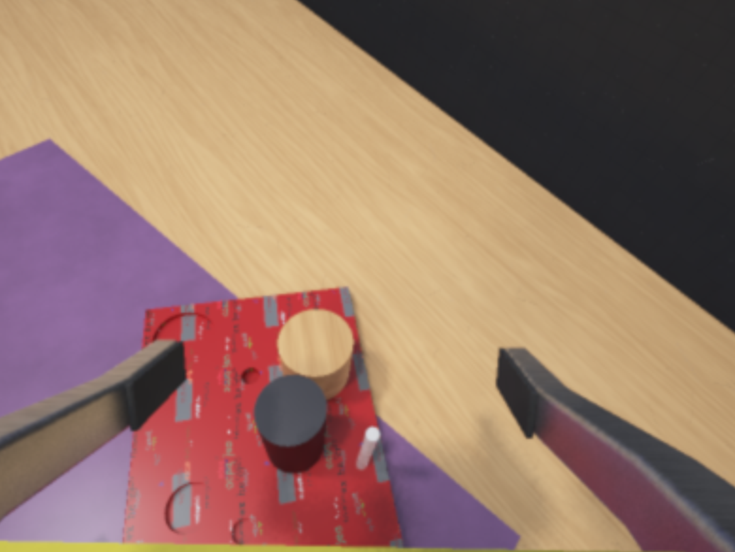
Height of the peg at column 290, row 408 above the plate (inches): 2.5 inches
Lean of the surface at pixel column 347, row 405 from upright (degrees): 90°
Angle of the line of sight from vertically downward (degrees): 36°
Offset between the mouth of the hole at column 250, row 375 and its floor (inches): 0.3 inches
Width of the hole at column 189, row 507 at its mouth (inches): 1.0 inches
